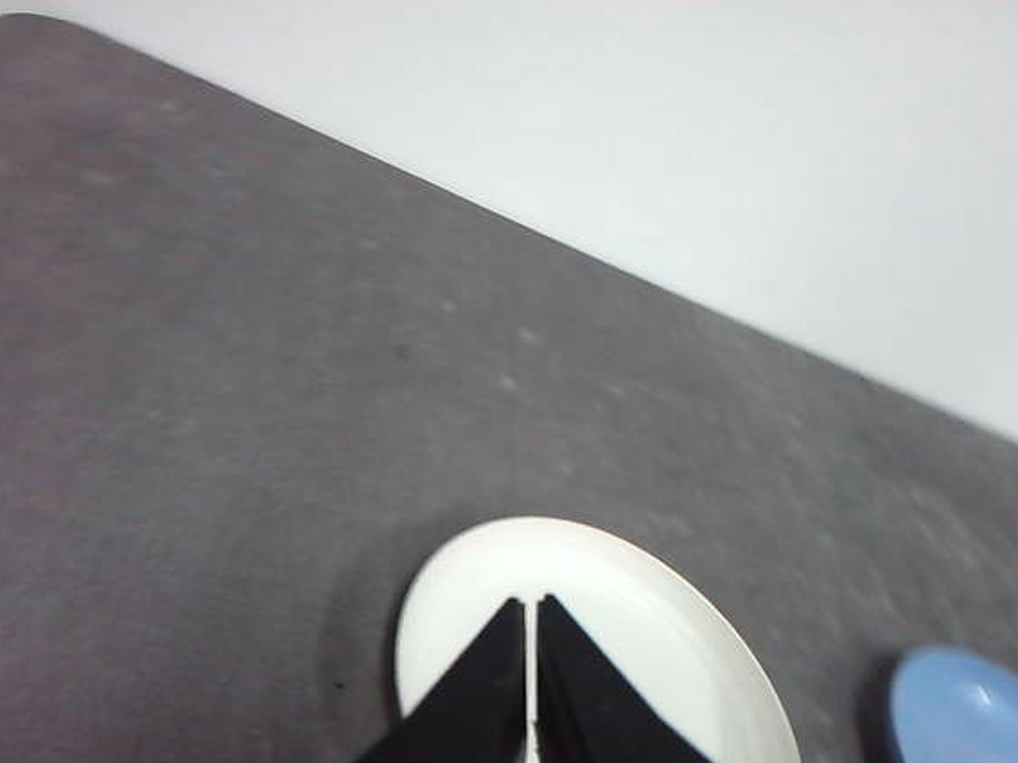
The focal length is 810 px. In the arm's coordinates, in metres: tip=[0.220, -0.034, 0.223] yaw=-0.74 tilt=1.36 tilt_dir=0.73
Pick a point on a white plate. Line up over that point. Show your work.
White plate: at (627, 622)
Spot straight below the gripper: below the image
Gap right in the image ≈ 0.142 m
Gap up in the image ≈ 0.214 m
Image right, in the arm's axes = (cos(yaw), sin(yaw)) = (cos(-0.74), sin(-0.74)) = (0.738, -0.674)
Image up, in the arm's axes = (-sin(yaw), cos(yaw)) = (0.674, 0.738)
Move = gap right × image right + gap up × image up = 0.142 × (0.738, -0.674) + 0.214 × (0.674, 0.738) = (0.249, 0.062) m
Goal = tip + move = (0.220, -0.034) + (0.249, 0.062) = (0.469, 0.028) m
Length of the move = √(0.249² + 0.062²) = 0.257 m
Lined up before the move (within 0.02 m)? 0.257 ≥ 0.02, so no
